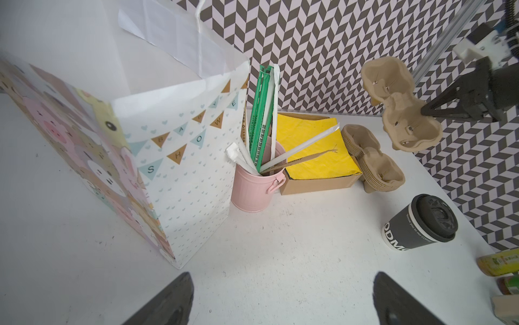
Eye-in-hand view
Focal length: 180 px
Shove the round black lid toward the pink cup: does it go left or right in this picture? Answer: left
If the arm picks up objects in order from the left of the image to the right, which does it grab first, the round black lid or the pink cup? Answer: the pink cup
